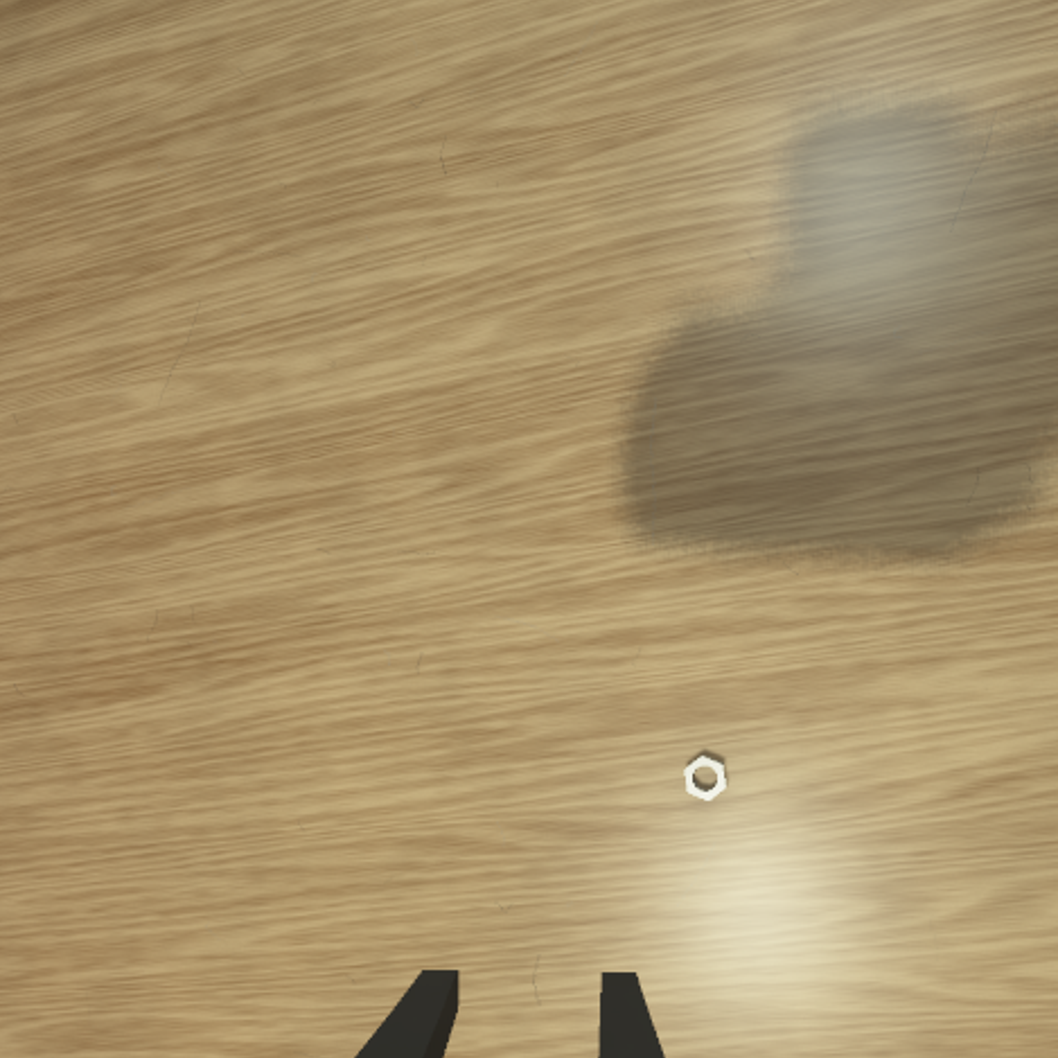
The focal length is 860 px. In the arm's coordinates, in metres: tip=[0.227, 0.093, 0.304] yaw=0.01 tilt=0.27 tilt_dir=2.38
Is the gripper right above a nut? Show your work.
Nut: pixel (695, 788)
Spot straight below the gripper: (712, 780)
Error right in the picture ≈ -0.006 m
Error up in the picture ≈ -0.003 m
Picture right, in the arm's axes = (cos(yaw), sin(yaw)) = (cos(0.01), sin(0.01)) = (1.000, 0.010)
Picture up, in the arm's axes = (-sin(yaw), cos(yaw)) = (-0.010, 1.000)
Move = error right × picture right + error up × picture up = -0.006 × (1.000, 0.010) + (-0.003) × (-0.010, 1.000) = (-0.006, -0.003) m
Goal = tip + move = (0.227, 0.093) + (-0.006, -0.003) = (0.221, 0.090) m
Length of the move = √((-0.006)² + (-0.003)²) = 0.007 m
Lined up (within 0.02 m)? 0.007 < 0.02, so yes
